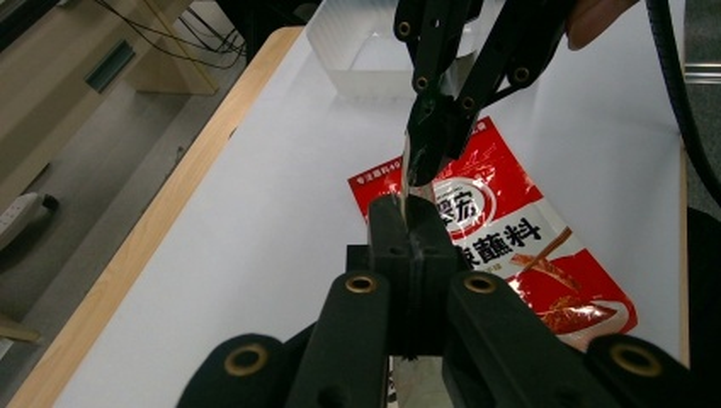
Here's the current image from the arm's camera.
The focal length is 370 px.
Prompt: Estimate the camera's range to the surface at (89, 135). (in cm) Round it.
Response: approximately 179 centimetres

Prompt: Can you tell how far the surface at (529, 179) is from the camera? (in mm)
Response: approximately 340 millimetres

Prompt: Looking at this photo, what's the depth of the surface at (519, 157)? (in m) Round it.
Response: approximately 0.36 metres

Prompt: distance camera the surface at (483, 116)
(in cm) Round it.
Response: approximately 40 centimetres

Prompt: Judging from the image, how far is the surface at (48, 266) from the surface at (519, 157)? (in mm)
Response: approximately 1708 millimetres

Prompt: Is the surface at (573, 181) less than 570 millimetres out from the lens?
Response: yep

